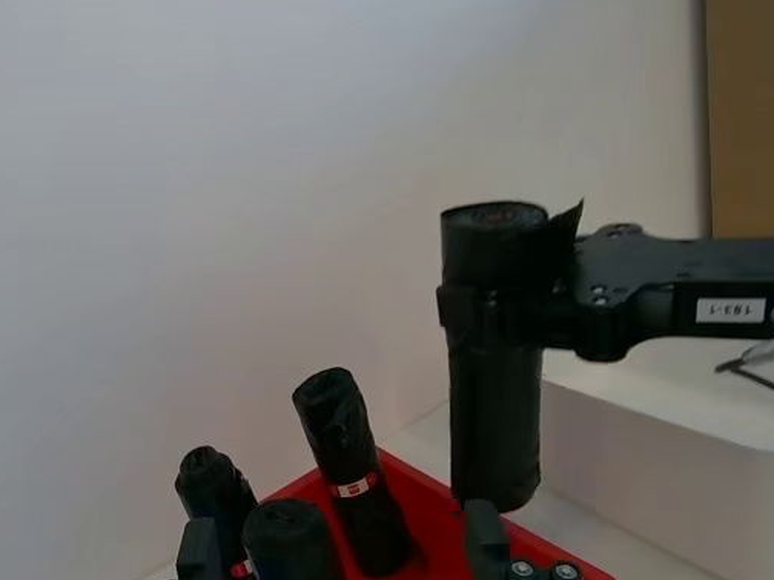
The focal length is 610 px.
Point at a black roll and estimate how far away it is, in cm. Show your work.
Position in the image: (329, 401)
Edge pixels: (327, 483), (379, 463)
Apparent size = √((379 - 327)² + (483 - 463)²) = 56 px
Physical size ≈ 3.9 cm
Distance from the camera = focal length · physical size / apparent size = 610 · 3.9 / 56 = 42.5 cm
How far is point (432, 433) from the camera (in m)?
0.62
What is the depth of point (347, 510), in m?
0.42
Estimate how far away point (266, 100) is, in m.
0.51
